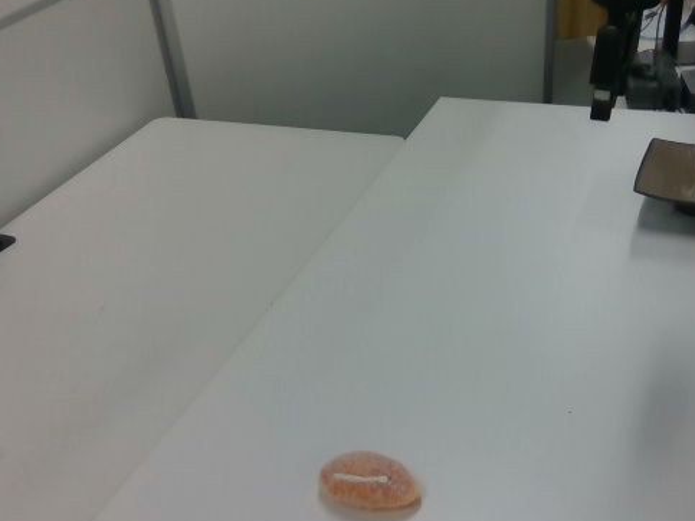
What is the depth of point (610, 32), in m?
0.911
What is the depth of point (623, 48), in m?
0.954
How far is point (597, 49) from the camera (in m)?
0.922
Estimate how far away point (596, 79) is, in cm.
93.6
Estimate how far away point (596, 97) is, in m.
0.963
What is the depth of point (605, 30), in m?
0.914
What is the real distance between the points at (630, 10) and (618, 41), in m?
0.041
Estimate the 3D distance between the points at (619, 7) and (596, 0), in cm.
2.9
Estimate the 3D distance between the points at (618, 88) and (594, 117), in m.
0.092
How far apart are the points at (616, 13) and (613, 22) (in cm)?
0.9
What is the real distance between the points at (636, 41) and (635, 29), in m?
0.044
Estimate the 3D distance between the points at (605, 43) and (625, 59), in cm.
4.2
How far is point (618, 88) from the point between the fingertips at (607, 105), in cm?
4.4
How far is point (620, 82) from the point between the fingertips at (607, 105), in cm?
4.6
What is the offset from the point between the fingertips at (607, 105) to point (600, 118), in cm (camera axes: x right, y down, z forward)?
-1.7, 2.4, -3.8
